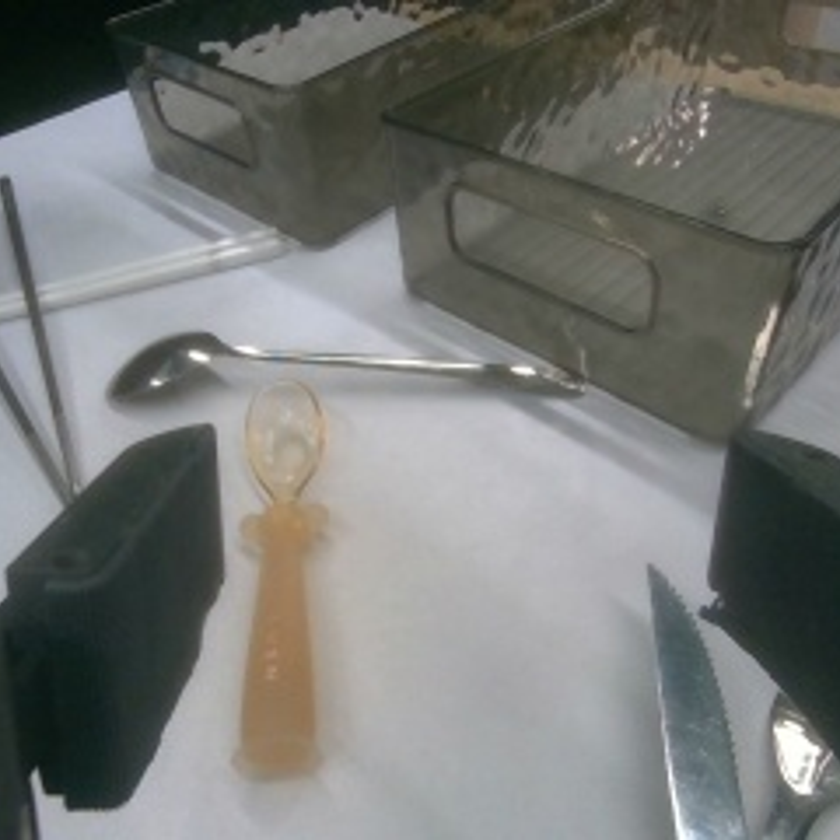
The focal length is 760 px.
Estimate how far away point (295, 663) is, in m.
0.192
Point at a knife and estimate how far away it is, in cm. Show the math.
Location: (694, 722)
Edge pixels: (664, 708), (719, 699)
Size in the image = √((719 − 664)² + (708 − 699)²) = 56 px
Physical size ≈ 1.3 cm
Depth = focal length × physical size ÷ size in the image = 760 × 1.3 ÷ 56 = 17.6 cm
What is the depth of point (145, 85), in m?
0.385
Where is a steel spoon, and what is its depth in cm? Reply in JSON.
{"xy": [173, 358], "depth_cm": 30.5}
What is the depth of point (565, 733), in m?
0.187
